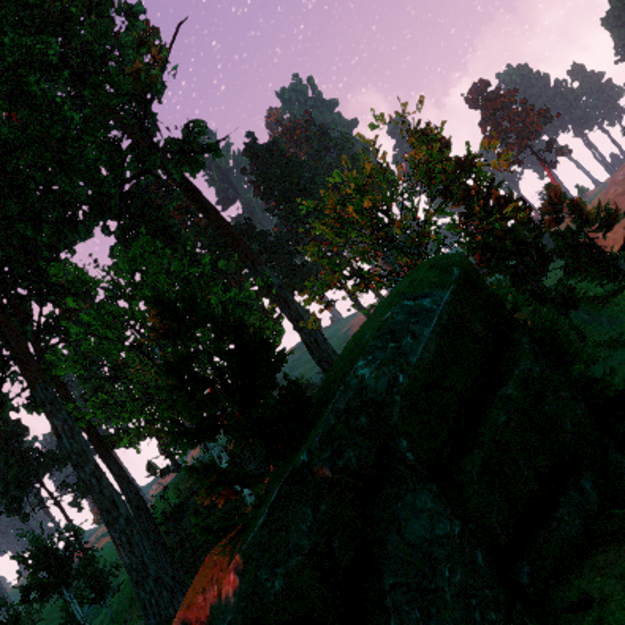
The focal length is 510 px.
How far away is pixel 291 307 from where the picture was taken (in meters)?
31.8

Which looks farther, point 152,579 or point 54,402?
point 54,402

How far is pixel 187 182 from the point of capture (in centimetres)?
3370

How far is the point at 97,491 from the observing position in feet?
60.7

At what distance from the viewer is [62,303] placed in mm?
34600

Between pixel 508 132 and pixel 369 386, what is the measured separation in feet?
249

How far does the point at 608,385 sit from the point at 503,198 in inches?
838

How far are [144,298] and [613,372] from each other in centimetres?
805

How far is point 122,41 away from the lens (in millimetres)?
36902

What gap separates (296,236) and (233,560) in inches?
2258

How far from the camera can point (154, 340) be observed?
8526 millimetres

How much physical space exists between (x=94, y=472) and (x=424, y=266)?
1591cm

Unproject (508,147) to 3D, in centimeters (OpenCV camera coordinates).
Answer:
(2709, -2237, 7447)

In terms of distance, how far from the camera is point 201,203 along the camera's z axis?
33.2 m

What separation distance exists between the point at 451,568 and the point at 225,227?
29737mm

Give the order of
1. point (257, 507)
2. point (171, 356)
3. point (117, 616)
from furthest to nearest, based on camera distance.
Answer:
1. point (117, 616)
2. point (171, 356)
3. point (257, 507)

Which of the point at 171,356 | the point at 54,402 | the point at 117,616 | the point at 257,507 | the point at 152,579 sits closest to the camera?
the point at 257,507

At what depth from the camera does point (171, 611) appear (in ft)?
56.3

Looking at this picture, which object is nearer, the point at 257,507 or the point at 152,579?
the point at 257,507

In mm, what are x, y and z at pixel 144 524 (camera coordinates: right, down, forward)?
(-9394, 11853, 26747)

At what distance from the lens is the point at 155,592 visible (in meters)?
17.4

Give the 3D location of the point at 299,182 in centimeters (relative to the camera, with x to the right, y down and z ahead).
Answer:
(-162, -1448, 6011)
